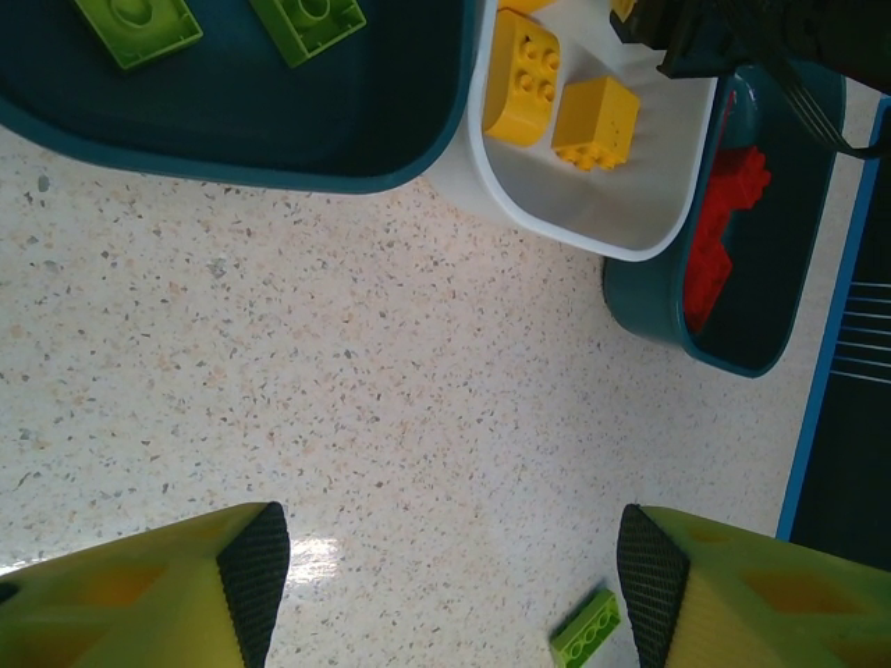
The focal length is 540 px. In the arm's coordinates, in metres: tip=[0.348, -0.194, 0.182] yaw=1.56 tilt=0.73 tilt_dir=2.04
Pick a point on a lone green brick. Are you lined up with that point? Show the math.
Lone green brick: pixel (585, 629)
Where the gripper would land if it went straight down: (204, 364)
Error right in the picture ≈ 0.245 m
Error up in the picture ≈ -0.230 m
Picture right, in the arm's axes = (cos(yaw), sin(yaw)) = (cos(1.56), sin(1.56)) = (0.011, 1.000)
Picture up, in the arm's axes = (-sin(yaw), cos(yaw)) = (-1.000, 0.011)
Move = error right * picture right + error up * picture up = 0.245 * (0.011, 1.000) + (-0.230) * (-1.000, 0.011) = (0.233, 0.242) m
New position = tip + move = (0.348, -0.194) + (0.233, 0.242) = (0.581, 0.048) m
Length of the move = sqrt(0.233^2 + 0.242^2) = 0.336 m
Lined up (within 0.02 m)? 0.336 >= 0.02, so no
